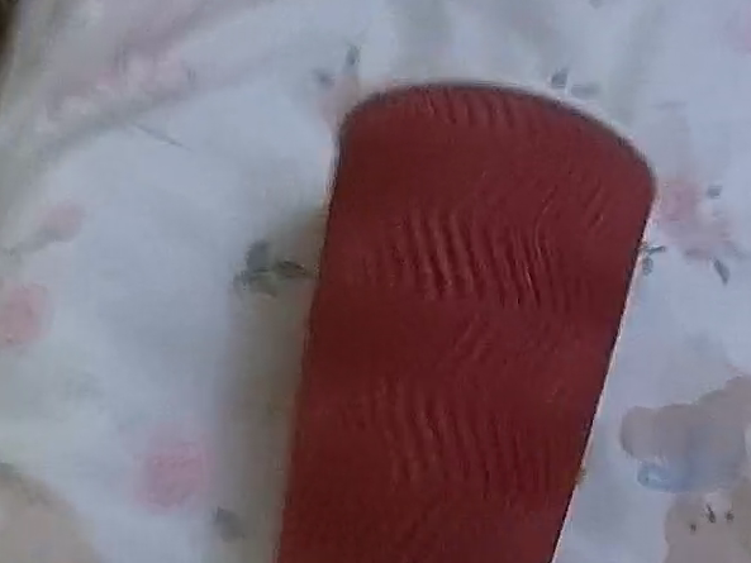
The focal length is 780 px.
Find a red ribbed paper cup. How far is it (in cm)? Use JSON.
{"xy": [486, 219], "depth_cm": 16.5}
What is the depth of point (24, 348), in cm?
19.6
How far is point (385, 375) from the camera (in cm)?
16.4
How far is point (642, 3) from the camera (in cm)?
26.8
